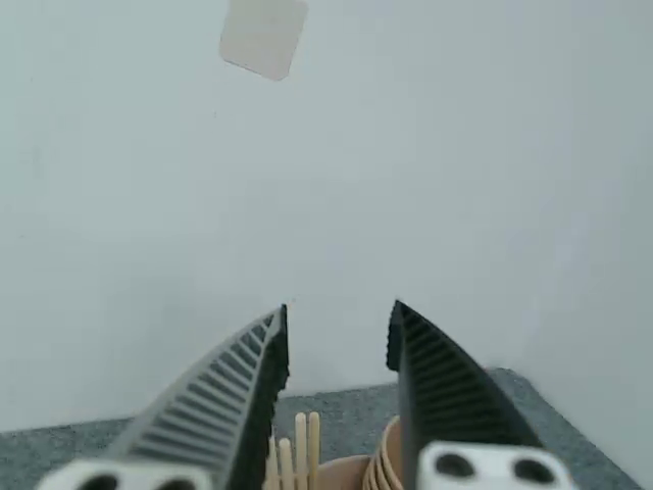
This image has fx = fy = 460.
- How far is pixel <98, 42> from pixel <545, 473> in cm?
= 34.1
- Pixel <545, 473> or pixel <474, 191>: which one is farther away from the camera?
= pixel <474, 191>
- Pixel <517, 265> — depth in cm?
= 65.1
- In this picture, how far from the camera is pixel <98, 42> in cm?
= 30.4
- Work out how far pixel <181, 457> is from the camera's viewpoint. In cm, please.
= 7.8
